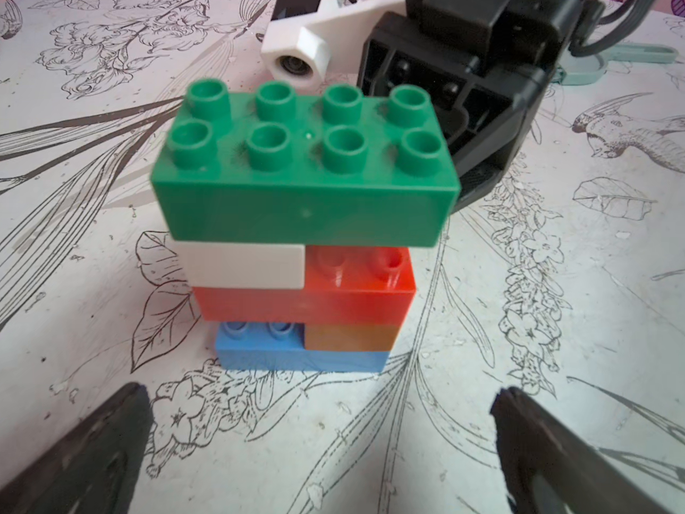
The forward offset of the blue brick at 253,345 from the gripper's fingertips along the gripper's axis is 2.9 centimetres.
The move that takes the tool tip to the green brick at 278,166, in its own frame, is 1.0 centimetres left, 6.1 centimetres up and 0.7 centimetres forward.
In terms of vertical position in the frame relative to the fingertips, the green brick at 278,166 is further up.
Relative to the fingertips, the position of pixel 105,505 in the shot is lower.
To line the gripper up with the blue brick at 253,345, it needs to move 2.5 centimetres left.
